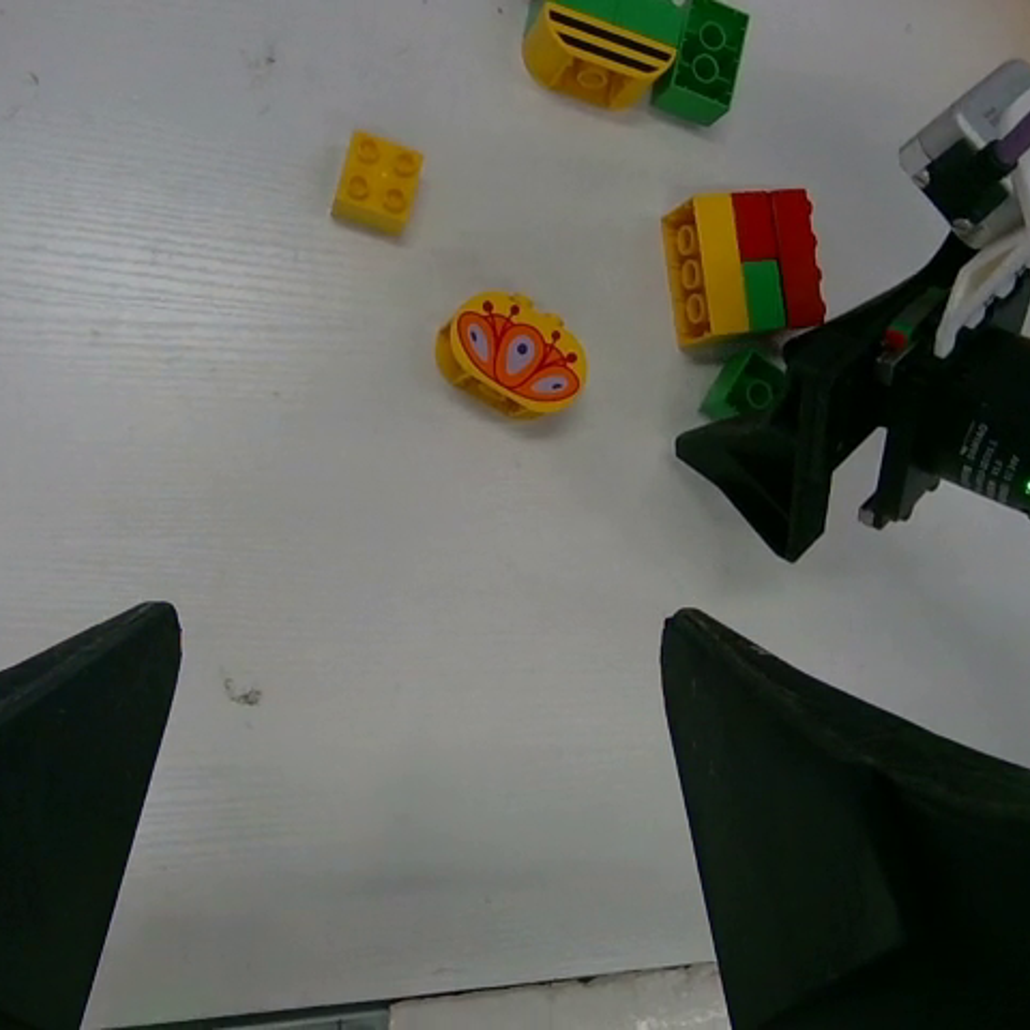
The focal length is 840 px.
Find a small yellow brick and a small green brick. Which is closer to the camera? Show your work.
Small yellow brick: pixel (378, 183), depth ≈ 34.8 cm
Small green brick: pixel (749, 385), depth ≈ 38.7 cm
Compare the depths: 34.8 < 38.7
Answer: small yellow brick
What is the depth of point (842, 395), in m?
0.287
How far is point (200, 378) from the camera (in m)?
0.351
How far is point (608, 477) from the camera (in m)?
0.393
